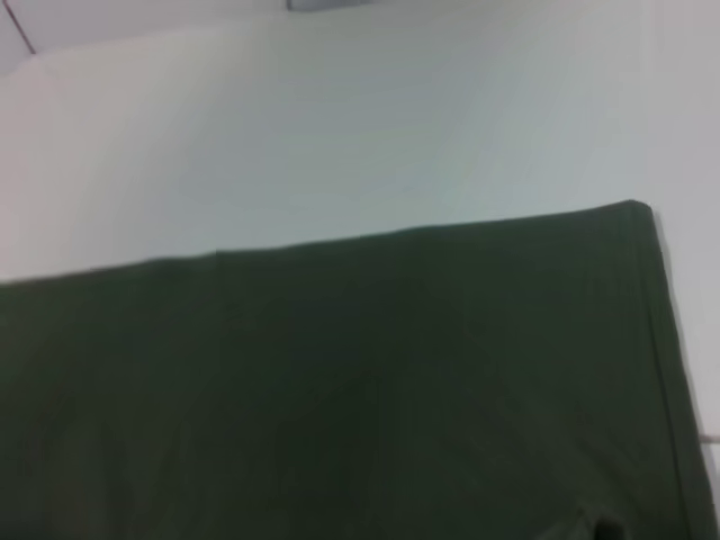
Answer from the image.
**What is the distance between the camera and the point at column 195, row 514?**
Estimated at 33.6cm.

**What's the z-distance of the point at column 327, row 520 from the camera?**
It's about 31.6cm away.

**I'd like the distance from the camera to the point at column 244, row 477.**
Depth: 34.4cm.

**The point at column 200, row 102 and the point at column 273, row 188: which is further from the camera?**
The point at column 200, row 102 is deeper.

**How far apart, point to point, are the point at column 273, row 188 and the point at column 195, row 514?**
It comes to 27.4cm.

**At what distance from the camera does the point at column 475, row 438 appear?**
Looks like 32.8cm.

